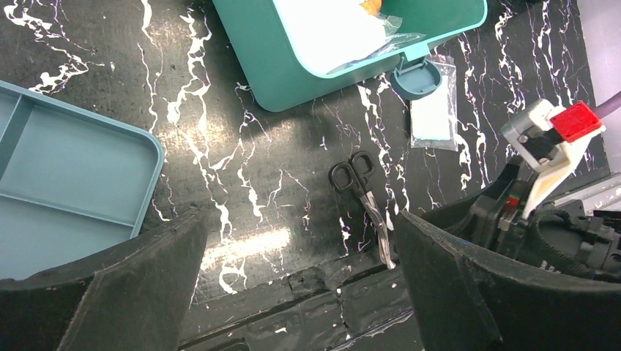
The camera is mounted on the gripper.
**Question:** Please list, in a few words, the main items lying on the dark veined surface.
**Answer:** Two teal containers, scissors, a clear packet

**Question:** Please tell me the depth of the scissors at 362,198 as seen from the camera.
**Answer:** Roughly 37.6 cm.

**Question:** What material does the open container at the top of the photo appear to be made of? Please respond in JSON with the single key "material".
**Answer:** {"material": "plastic"}

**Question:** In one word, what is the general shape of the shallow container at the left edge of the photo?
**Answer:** Rectangular

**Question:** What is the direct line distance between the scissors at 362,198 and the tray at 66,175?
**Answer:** About 29.2 cm.

